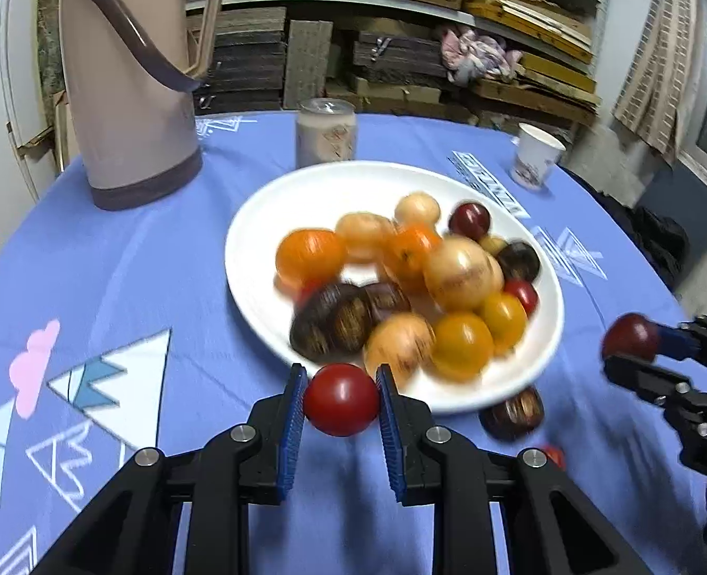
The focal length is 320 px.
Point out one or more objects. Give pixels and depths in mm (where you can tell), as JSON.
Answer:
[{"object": "drink can", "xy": [325, 137], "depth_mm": 285}, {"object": "dark brown fruit", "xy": [512, 412], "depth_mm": 160}, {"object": "white plate", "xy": [288, 198], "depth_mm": 271}, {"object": "small red tomato", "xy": [552, 454]}, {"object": "tall beige thermos", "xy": [131, 72], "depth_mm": 195}, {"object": "paper cup", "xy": [536, 156], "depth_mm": 377}]

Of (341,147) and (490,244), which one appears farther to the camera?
(341,147)

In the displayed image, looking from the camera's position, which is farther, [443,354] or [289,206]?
[289,206]

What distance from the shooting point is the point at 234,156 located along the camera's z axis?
378mm

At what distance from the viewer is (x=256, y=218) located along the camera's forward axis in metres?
0.240

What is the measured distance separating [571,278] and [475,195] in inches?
5.35

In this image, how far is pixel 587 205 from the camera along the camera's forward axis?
41.4cm

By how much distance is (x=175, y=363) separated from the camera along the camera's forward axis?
179 mm

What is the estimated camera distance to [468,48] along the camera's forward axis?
38.11 inches

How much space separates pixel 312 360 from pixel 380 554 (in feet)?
0.359

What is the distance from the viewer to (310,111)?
0.909ft

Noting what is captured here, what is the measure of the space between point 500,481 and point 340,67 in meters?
1.699

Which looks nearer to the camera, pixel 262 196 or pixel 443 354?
pixel 443 354

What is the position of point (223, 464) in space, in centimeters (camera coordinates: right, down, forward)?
(-3.1, 4.3, 6.4)

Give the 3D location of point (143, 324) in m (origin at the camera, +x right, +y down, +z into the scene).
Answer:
(-0.151, 0.026, 0.195)

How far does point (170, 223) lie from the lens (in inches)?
10.84

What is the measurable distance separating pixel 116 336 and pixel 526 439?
28.9cm

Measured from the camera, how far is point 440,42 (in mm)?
1014
